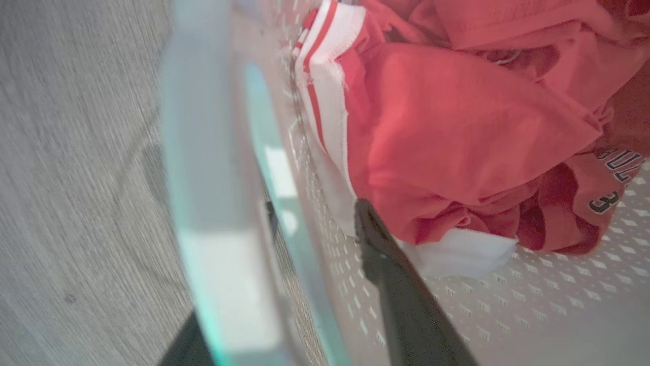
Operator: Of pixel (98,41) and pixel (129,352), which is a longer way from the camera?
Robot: pixel (129,352)
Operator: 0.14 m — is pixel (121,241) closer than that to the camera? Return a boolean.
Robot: false
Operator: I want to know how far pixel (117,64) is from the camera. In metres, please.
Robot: 0.172
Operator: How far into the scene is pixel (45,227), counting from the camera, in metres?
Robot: 0.193
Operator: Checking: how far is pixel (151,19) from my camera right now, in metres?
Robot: 0.167
